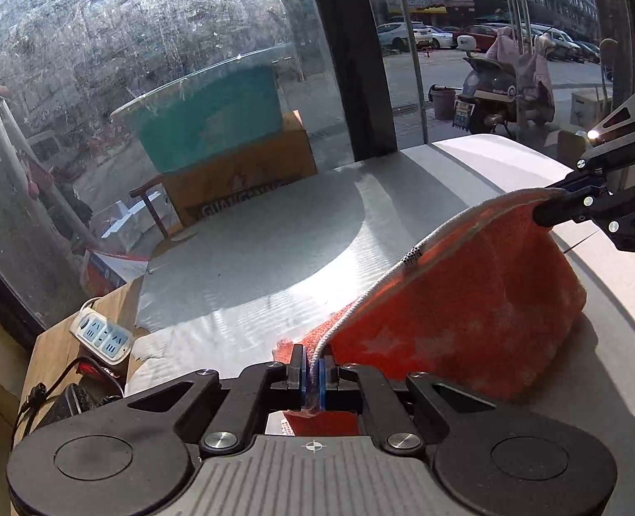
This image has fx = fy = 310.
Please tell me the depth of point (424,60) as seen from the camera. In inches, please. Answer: About 170.0 in
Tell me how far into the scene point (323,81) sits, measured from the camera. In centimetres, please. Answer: About 46.5 cm
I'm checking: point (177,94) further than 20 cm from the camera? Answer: Yes
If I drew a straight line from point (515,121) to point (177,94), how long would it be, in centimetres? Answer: About 266.1 cm
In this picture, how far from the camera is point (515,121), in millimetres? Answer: About 2055 mm
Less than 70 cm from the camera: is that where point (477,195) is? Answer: Yes
